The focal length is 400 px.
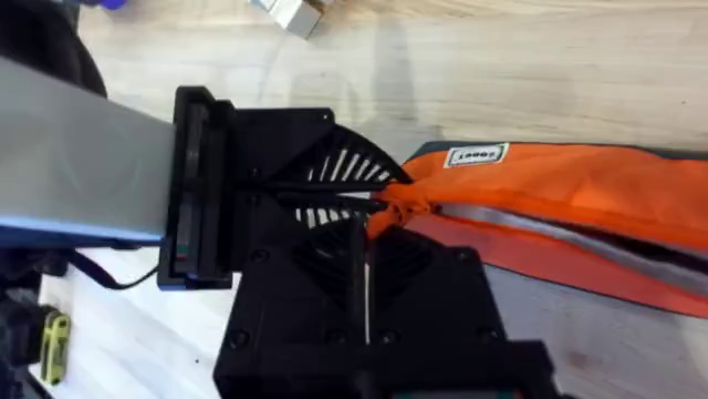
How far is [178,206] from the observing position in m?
0.184

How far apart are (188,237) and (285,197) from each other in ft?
0.165

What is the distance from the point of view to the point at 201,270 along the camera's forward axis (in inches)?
7.00

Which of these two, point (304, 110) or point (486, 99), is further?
point (486, 99)

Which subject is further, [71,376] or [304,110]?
[71,376]

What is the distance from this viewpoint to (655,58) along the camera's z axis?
24.2 cm

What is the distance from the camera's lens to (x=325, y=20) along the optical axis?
38.2 cm

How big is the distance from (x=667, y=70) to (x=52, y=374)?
83.4 centimetres

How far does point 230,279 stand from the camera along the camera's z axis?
20.1 cm

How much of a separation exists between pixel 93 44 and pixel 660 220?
75.1cm

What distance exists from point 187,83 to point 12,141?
39.2cm

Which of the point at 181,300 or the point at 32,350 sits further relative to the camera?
the point at 32,350

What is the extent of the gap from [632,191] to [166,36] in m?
0.545

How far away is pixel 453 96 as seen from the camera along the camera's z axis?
0.310 metres

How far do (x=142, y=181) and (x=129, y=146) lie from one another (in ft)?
0.049

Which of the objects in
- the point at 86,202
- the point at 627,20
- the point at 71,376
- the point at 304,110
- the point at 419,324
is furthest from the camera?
the point at 71,376

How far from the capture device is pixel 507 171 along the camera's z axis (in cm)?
19.6

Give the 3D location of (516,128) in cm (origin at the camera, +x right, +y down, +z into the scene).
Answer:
(11.0, -4.6, 28.4)

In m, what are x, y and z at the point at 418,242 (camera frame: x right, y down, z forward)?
(0.025, 0.020, 0.171)

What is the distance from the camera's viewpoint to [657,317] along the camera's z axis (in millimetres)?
237

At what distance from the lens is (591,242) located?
0.218m

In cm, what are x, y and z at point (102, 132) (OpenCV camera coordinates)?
(-10.2, -2.4, 16.0)

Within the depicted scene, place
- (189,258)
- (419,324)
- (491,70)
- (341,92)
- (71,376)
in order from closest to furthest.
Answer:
(419,324) < (189,258) < (491,70) < (341,92) < (71,376)
